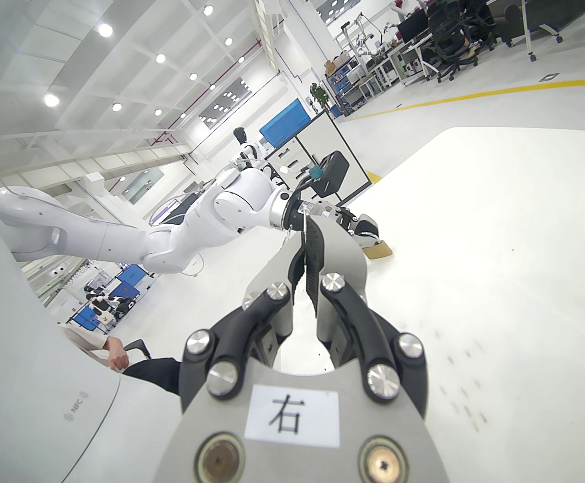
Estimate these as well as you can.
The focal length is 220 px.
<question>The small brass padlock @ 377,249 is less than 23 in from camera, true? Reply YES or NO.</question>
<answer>YES</answer>
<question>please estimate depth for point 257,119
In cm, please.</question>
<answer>552.0 cm</answer>
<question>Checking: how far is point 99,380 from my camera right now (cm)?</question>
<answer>29.8 cm</answer>
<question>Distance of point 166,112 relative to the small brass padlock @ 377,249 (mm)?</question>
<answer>6421 mm</answer>
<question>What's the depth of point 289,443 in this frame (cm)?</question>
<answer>4.7 cm</answer>
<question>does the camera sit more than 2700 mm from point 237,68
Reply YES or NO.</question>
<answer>YES</answer>
